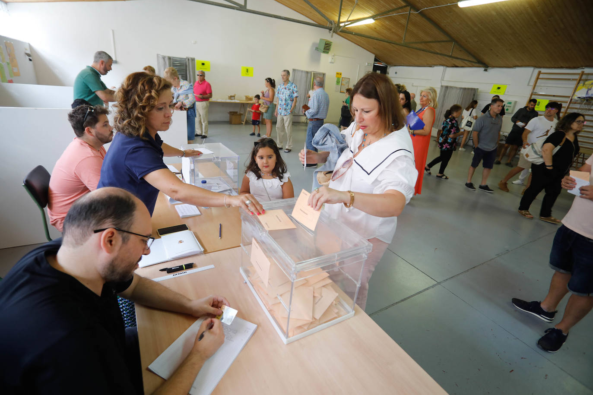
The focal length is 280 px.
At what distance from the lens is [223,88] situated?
8.88m

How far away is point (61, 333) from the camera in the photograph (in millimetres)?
613

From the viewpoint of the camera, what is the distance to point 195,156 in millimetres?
2164

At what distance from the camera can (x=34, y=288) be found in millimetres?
665

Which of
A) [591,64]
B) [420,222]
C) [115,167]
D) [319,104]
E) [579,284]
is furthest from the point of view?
[591,64]

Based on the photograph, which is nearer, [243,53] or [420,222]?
[420,222]

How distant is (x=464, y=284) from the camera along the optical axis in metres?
2.59

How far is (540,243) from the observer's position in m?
3.44

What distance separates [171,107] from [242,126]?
301 inches

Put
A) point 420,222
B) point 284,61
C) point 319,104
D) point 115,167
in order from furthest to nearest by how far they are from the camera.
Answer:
1. point 284,61
2. point 319,104
3. point 420,222
4. point 115,167

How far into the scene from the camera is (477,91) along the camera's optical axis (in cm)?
959

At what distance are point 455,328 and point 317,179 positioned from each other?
159 cm

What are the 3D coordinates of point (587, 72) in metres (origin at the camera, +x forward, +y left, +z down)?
(7.13, -7.33, -3.15)

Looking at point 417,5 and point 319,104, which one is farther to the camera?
point 417,5

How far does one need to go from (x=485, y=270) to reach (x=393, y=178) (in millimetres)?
2344

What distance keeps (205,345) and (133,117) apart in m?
1.01

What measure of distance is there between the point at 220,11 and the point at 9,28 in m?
4.78

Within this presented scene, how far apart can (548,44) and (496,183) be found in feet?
13.6

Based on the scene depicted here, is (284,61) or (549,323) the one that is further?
(284,61)

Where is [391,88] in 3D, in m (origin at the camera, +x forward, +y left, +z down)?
(1.22, -0.41, -0.47)

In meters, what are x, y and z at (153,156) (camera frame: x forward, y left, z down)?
(1.28, 0.65, -0.18)

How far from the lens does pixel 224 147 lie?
261 centimetres

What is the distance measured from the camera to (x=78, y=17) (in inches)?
261
